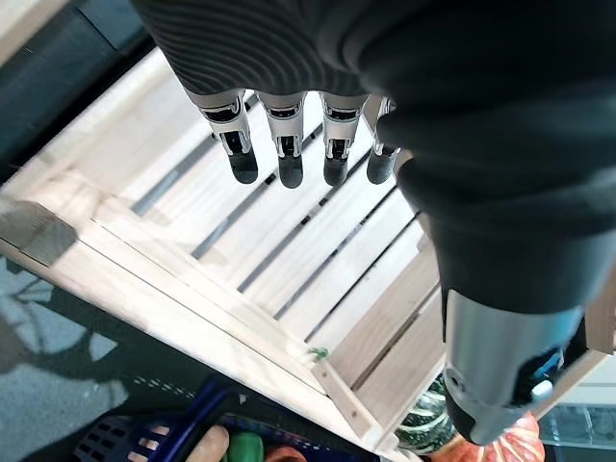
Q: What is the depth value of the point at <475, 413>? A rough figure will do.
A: 9 cm
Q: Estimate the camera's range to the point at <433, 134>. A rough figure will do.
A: 6 cm
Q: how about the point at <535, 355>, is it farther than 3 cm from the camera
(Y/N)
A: Y
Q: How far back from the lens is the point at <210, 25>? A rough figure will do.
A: 7 cm
